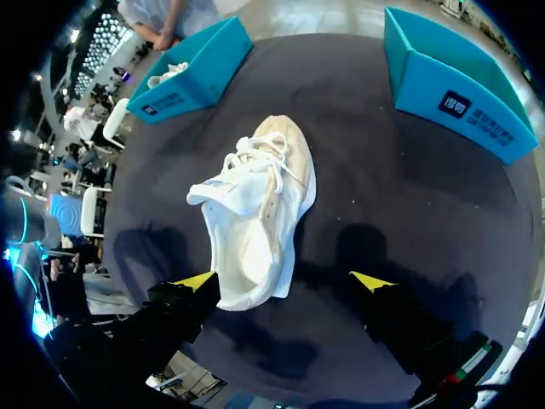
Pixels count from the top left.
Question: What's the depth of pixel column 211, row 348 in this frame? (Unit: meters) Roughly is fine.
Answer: Around 0.28 m.

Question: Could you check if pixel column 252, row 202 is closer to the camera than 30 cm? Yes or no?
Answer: yes

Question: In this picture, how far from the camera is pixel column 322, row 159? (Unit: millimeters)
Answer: Close to 278 mm.

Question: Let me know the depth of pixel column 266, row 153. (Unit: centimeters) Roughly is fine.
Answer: I'd estimate 20 cm.

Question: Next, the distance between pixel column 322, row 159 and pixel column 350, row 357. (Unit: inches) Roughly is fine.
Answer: It's about 13 in.

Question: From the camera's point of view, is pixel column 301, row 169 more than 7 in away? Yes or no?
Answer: yes

